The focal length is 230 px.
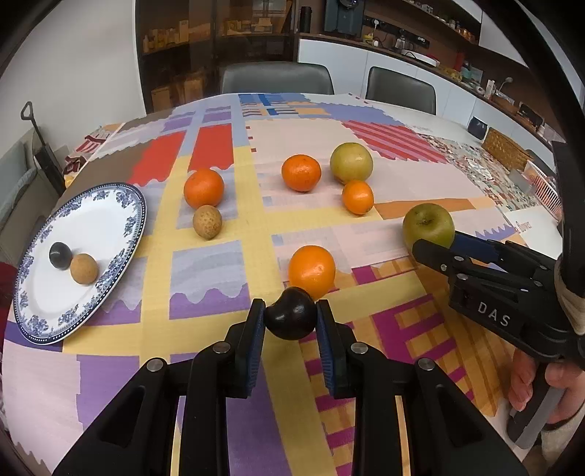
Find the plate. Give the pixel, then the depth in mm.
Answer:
(121, 234), 172 mm

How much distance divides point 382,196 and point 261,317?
0.205m

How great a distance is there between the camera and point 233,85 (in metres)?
0.539

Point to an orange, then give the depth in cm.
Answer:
(312, 271), 14.0 cm

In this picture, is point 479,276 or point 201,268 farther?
point 201,268

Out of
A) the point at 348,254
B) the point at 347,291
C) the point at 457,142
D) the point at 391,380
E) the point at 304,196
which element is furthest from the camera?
the point at 457,142

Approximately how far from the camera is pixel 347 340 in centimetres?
8.2

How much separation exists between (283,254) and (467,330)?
173 mm

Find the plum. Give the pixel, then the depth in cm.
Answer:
[291,319], 10.6 cm

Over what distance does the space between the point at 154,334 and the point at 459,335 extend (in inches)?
9.20

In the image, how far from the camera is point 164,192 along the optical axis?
225 millimetres

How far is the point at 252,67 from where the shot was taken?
52.5cm

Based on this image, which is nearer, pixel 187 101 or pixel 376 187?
pixel 376 187

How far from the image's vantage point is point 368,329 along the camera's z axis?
0.142 metres

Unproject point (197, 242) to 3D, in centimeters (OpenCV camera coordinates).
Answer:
(-7.9, -0.5, 18.1)

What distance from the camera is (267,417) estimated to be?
103 mm

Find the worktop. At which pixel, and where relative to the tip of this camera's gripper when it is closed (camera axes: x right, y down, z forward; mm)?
(205,278), offset (-64, -12, 30)

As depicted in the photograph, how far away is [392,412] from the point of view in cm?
4.5

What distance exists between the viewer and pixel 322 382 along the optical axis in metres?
0.119

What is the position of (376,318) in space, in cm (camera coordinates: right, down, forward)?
(6.2, 5.0, 14.7)

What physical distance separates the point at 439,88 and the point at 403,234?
5.500 feet
